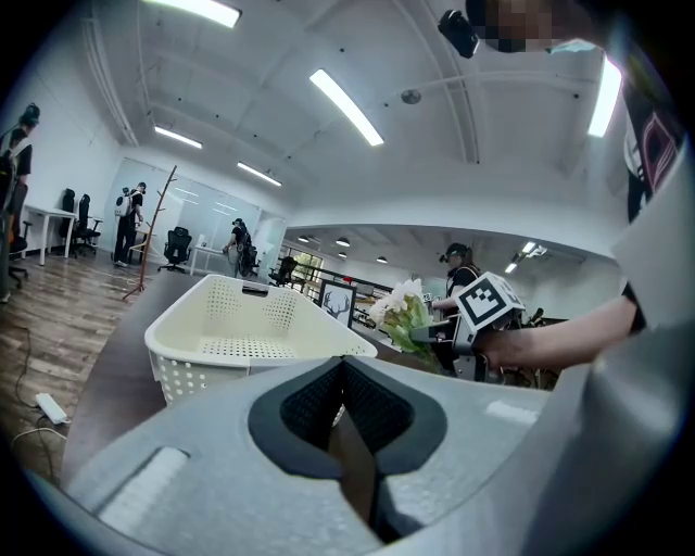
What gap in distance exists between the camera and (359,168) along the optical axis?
3564mm

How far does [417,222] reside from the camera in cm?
262.6

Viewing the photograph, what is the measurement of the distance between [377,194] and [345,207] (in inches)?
33.68

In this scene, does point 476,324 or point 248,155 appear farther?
point 248,155

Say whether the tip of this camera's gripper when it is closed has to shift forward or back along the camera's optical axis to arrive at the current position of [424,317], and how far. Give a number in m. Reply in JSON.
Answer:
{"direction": "forward", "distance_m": 0.194}

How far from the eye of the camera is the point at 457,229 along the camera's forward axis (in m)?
2.226

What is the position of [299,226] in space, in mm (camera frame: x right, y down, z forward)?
(-1418, -1535, 4954)

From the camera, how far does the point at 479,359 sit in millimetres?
179

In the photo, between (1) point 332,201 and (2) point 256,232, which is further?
(2) point 256,232

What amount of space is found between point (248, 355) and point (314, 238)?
17.916 ft

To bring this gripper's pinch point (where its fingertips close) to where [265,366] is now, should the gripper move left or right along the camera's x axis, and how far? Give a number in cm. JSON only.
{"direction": "left", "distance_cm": 7.1}

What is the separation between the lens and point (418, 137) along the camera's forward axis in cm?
218.1

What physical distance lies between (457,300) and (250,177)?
18.340ft

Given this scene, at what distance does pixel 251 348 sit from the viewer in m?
0.348

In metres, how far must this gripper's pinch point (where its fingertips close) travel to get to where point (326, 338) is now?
0.210

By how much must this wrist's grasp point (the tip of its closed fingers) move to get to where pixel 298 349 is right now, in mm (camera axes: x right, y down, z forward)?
(-125, 134, 278)

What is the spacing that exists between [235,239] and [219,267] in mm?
1543

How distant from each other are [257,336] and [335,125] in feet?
12.046

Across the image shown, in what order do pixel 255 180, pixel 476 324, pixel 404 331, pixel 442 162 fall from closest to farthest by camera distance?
pixel 476 324 → pixel 404 331 → pixel 442 162 → pixel 255 180

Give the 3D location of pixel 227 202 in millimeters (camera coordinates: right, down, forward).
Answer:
(-3218, -2007, 3759)

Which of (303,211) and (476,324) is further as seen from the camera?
(303,211)

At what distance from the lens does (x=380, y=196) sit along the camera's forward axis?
3.169 meters

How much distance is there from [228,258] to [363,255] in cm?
379.0

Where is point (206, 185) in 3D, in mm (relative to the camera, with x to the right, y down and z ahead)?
(-3613, -2373, 3246)

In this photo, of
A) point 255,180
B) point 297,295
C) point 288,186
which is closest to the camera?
point 297,295

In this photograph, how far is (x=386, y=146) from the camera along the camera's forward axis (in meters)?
2.638

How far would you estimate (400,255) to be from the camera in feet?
15.740
